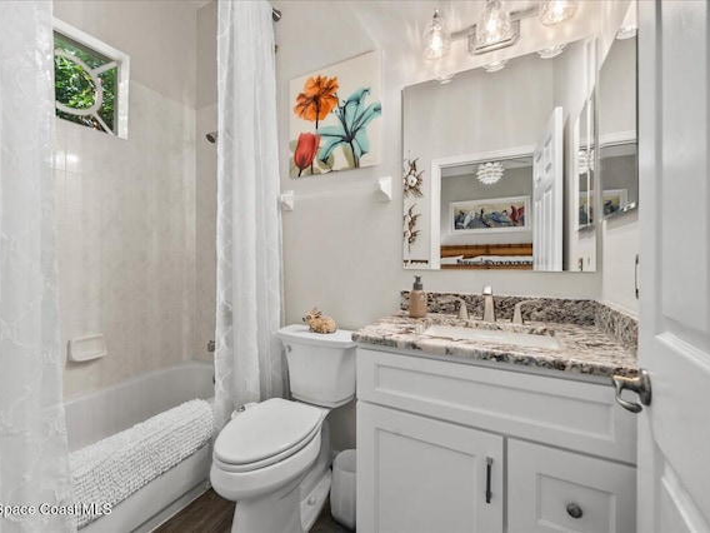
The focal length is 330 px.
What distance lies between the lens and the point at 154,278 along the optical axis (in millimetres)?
2090

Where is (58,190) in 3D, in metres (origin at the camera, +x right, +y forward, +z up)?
(-1.52, 1.61, 0.39)

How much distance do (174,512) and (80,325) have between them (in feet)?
3.48

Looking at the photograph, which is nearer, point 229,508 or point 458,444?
point 458,444

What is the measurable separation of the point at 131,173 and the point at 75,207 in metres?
0.39

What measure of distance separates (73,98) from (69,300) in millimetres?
1107

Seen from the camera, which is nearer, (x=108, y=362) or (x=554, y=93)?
(x=554, y=93)

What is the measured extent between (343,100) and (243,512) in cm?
192

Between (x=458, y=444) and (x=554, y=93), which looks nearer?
(x=458, y=444)

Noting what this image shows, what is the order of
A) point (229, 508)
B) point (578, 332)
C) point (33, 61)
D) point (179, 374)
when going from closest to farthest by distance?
point (33, 61) < point (578, 332) < point (229, 508) < point (179, 374)

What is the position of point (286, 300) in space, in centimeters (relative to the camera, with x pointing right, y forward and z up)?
(-42, 197, -21)

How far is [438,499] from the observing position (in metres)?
1.04

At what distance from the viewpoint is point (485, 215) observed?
149cm

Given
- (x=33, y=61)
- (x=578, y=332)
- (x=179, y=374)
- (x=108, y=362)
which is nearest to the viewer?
(x=33, y=61)

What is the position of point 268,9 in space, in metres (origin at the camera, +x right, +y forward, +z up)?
(-0.50, 1.85, 1.47)

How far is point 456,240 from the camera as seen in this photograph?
154 centimetres

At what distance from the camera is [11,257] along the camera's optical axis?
2.78 feet

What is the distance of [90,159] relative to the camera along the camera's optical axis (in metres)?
1.74

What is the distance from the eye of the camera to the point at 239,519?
1159mm

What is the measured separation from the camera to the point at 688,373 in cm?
47

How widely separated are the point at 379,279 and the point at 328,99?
1.04 meters

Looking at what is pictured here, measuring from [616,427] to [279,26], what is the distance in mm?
2439

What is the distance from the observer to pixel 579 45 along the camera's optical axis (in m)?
1.33
